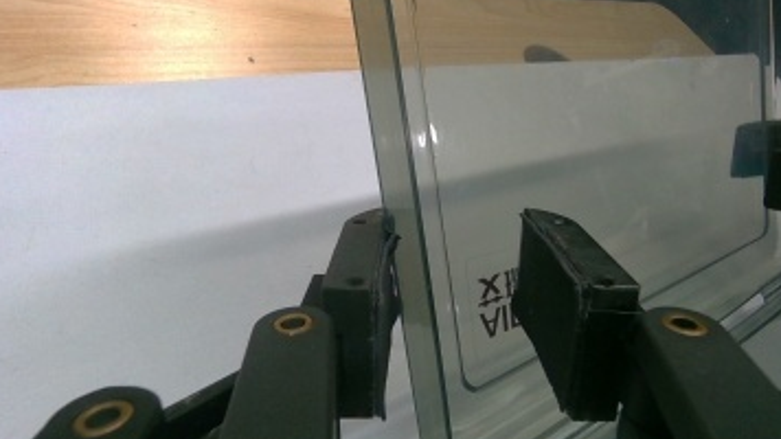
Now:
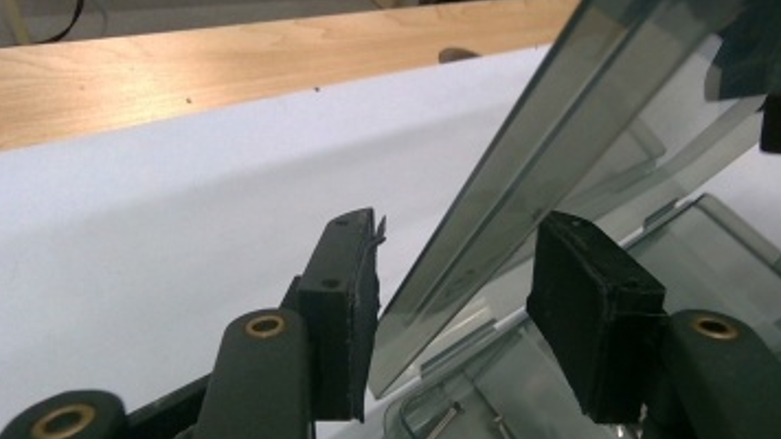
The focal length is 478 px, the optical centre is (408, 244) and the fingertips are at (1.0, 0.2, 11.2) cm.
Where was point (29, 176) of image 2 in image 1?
[63, 123]
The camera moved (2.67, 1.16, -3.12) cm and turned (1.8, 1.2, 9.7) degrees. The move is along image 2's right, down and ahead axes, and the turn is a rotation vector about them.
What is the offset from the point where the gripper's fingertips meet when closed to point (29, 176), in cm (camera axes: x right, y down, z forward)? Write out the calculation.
Same point in image 1: (63, 123)
Lens distortion: small
Without the rotation = (63, 123) rotated by (-1.8, -1.2, -9.7) degrees = (35, 198)
Parallax in y = 198 - 176 = 22 px
Pixels from centre = 198 - 244 = -46 px
Depth = (focal length * move down - pixels from centre * move ahead) / parallax = (478 * 1.16 - (-46) * (-3.12)) / 22 = (554.48 - 143.52) / 22 = 410.96 / 22 = 18.7 cm
Right of the camera: about -15.0 cm
Down from the camera: about -2.7 cm
From the fingertips = (right, down, depth) - fingertips = (-15.0, -2.7, 18.7) - (1.0, 0.2, 11.2) = (-16.0, -2.9, 7.5) cm
Between the fingers? no
